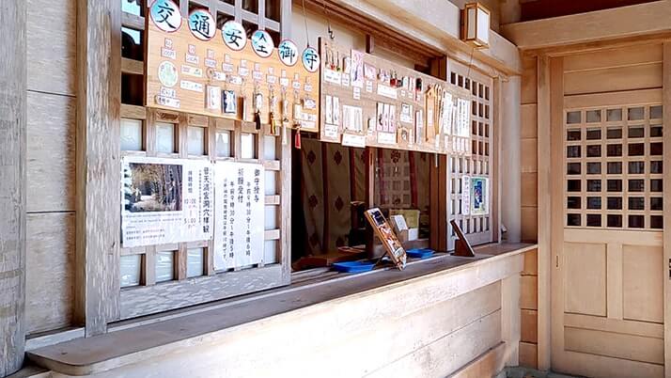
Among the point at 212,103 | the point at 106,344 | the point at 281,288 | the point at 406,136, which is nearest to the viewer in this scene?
the point at 106,344

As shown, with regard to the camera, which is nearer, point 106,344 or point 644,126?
point 106,344

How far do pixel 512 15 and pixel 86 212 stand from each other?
11.9 ft

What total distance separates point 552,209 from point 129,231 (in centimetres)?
342

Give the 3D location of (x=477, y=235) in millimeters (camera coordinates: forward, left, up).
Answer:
(3906, -976, -319)

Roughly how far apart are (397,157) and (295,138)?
1.37 m

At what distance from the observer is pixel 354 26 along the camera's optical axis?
2.80 meters

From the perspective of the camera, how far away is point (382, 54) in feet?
10.2

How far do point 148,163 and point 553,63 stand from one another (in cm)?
347

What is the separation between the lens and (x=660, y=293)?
390cm

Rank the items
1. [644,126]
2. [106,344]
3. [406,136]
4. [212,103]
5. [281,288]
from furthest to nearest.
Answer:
[644,126], [406,136], [281,288], [212,103], [106,344]

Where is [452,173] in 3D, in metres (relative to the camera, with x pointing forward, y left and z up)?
(3.54, -0.73, 0.10)

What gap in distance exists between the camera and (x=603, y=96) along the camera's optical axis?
4.05 meters

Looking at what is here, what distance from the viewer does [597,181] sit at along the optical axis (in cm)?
410

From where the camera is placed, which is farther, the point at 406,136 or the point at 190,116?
the point at 406,136

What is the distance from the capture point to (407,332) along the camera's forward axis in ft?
9.85

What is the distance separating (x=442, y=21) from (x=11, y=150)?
95.3 inches

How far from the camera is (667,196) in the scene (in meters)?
3.88

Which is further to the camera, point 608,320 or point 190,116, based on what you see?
point 608,320

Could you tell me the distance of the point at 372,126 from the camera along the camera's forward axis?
2736 millimetres

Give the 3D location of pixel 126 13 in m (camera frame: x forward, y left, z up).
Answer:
(1.65, 0.61, 0.51)

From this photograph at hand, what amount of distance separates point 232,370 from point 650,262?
325 centimetres

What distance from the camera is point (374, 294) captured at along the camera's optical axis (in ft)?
7.86
